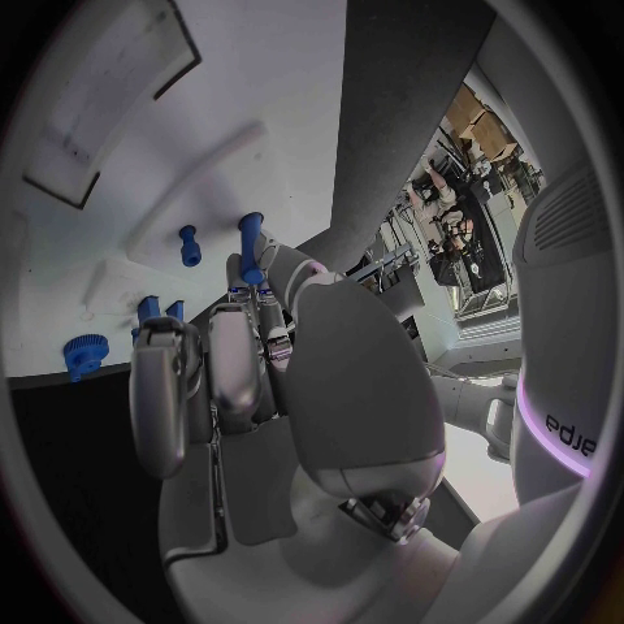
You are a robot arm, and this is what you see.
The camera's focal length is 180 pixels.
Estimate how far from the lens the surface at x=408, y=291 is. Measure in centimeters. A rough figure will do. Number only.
131
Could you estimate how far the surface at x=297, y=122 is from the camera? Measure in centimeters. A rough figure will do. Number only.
8
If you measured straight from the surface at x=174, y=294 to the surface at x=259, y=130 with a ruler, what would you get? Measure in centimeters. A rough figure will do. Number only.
15
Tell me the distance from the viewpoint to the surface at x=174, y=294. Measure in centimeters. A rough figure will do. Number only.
15
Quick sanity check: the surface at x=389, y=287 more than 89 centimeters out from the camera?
Yes
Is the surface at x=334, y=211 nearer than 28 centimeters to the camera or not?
Yes
